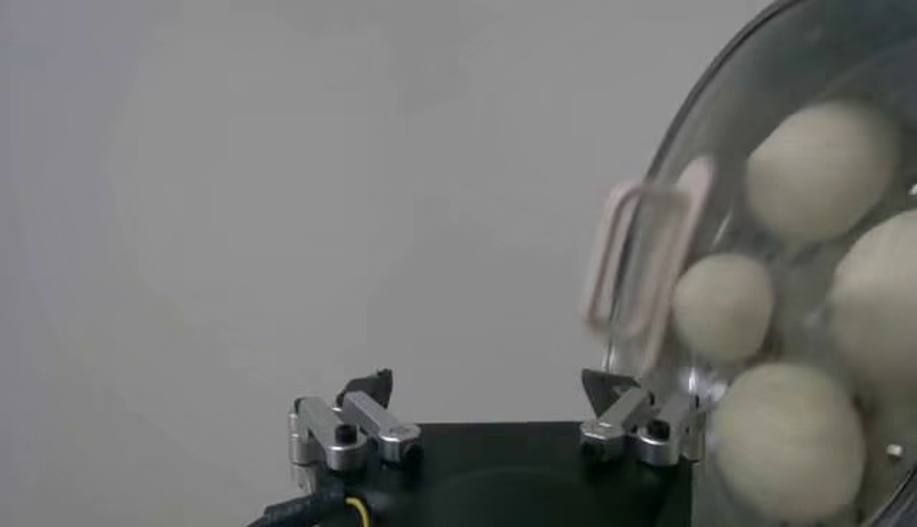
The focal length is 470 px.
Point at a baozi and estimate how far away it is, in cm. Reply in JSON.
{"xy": [823, 165], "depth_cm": 24.3}
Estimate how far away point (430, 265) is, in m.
0.577
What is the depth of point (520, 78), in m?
0.550
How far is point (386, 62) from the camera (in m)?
0.554
